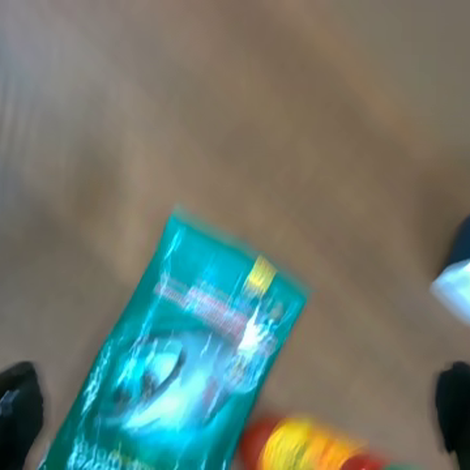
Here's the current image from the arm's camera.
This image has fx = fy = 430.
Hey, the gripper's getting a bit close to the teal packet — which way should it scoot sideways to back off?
right
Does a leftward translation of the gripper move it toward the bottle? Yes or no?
no
